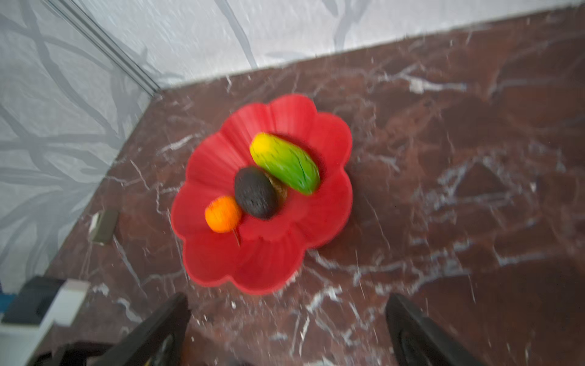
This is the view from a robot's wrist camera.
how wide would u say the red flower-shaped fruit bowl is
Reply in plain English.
247 mm, roughly.
